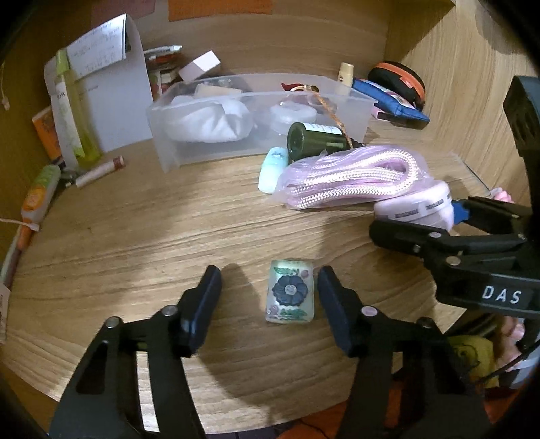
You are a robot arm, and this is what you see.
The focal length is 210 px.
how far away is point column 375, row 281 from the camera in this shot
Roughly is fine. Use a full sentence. Seen from the camera, point column 375, row 281 lies at a depth of 12cm.
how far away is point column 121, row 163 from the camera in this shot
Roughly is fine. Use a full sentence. Seen from the camera, point column 121, row 163 lies at a depth of 22cm.
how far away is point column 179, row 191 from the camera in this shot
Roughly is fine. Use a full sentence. Seen from the camera, point column 179, row 191 lies at a depth of 19cm.
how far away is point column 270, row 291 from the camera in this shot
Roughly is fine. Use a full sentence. Seen from the camera, point column 270, row 291 lies at a depth of 11cm.
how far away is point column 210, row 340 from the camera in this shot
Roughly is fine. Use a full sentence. Seen from the camera, point column 210, row 340 lies at a depth of 10cm.
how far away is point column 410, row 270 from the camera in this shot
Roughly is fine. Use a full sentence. Seen from the camera, point column 410, row 270 lies at a depth of 13cm.
